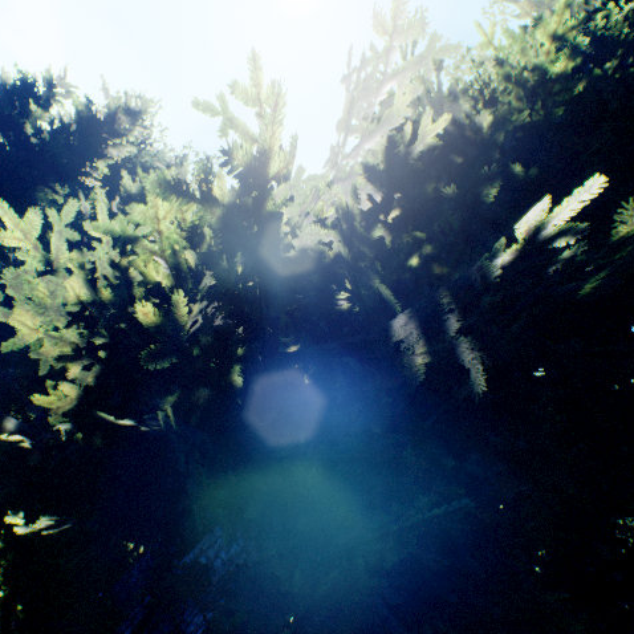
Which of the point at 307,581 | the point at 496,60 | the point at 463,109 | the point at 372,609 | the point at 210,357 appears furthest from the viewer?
the point at 496,60

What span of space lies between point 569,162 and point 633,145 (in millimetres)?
2884

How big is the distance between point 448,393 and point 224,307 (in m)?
2.30

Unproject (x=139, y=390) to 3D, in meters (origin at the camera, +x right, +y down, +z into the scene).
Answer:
(-2.34, 0.96, 5.42)

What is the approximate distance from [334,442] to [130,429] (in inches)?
122

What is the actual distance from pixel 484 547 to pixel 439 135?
6448 mm

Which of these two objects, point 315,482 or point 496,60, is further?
point 496,60

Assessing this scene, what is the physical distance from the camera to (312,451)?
3.54m

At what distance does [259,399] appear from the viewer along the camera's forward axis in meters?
4.50

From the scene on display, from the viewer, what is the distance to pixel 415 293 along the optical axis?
514 centimetres

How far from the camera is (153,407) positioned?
5.91 m

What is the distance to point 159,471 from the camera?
534 centimetres

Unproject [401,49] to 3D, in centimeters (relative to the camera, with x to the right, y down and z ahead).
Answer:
(171, -551, 887)

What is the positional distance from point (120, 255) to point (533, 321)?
6.78 meters

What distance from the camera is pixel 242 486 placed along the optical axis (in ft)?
14.1

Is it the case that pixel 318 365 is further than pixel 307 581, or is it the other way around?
pixel 318 365

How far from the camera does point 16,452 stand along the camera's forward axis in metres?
4.21

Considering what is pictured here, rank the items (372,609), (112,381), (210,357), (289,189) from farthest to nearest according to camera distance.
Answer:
(112,381), (289,189), (210,357), (372,609)

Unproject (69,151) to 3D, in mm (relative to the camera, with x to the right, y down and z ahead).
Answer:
(-12486, -8326, 20505)

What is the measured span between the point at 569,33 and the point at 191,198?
25.1ft

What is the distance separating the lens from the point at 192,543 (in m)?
7.02

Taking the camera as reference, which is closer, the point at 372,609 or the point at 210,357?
the point at 372,609

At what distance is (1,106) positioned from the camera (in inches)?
777
